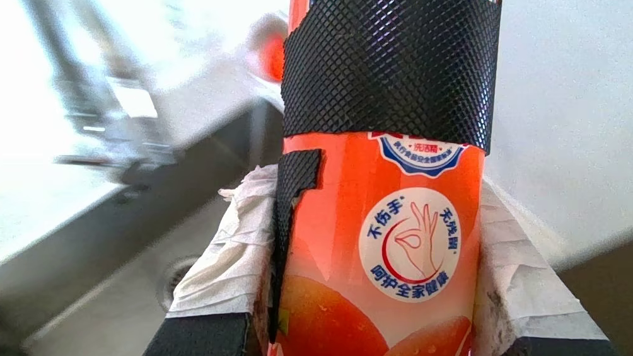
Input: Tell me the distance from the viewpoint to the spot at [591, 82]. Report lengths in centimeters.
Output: 45.9 centimeters.
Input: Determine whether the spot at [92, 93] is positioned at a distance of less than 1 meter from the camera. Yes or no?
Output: Yes.
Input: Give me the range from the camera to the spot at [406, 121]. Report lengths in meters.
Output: 0.093 meters.
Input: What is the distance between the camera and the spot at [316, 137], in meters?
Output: 0.101 meters.
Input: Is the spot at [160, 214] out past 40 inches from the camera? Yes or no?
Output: No.
